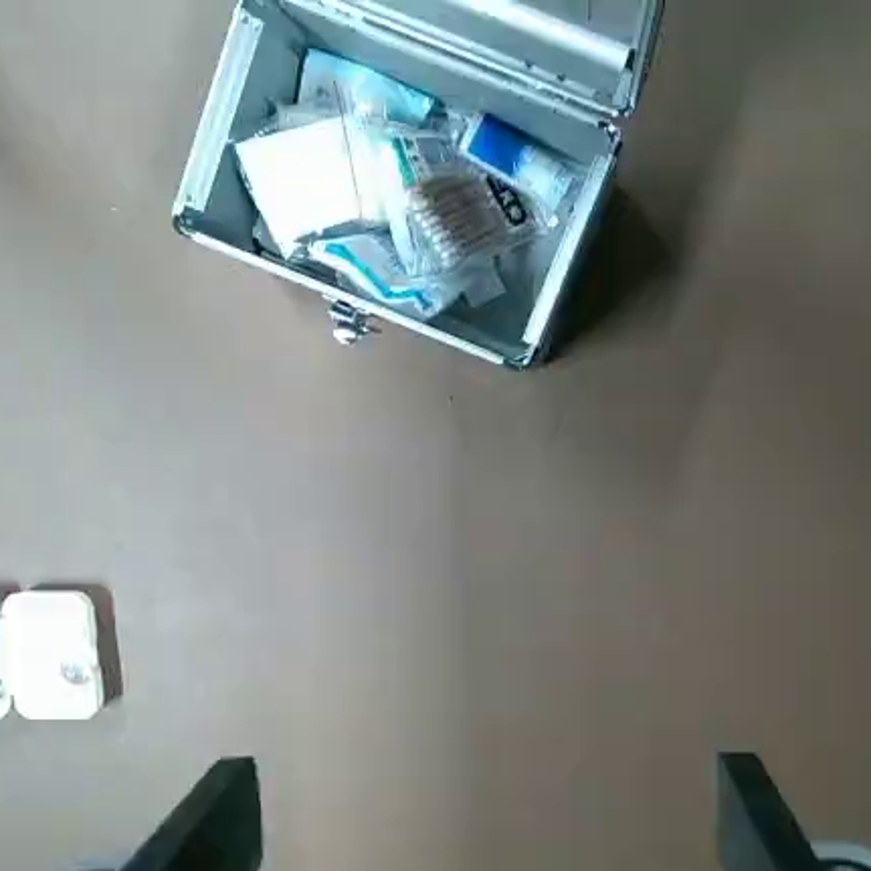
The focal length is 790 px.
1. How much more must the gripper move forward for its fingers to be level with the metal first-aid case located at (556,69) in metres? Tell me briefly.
Roughly 0.336 m ahead of the tips.
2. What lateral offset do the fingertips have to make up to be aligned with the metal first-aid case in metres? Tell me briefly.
From here, 0.018 m to the right.
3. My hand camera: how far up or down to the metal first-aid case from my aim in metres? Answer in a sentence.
That's 0.264 m up, gripper frame.
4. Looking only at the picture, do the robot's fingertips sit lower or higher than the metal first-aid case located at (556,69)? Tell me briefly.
The robot's fingertips are lower in the picture.
